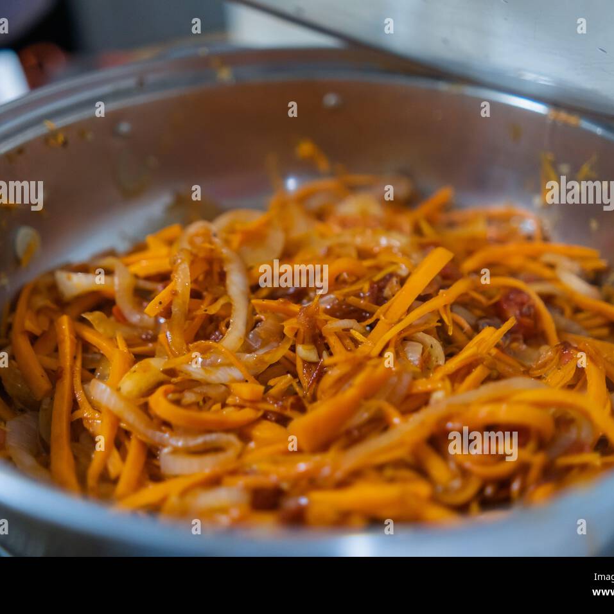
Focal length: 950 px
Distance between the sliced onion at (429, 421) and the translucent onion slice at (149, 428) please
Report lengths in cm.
8.5 cm.
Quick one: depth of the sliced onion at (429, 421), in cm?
26.5 cm.
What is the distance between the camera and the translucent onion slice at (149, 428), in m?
0.289 m.
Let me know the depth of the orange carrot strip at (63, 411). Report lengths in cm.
30.0 cm.
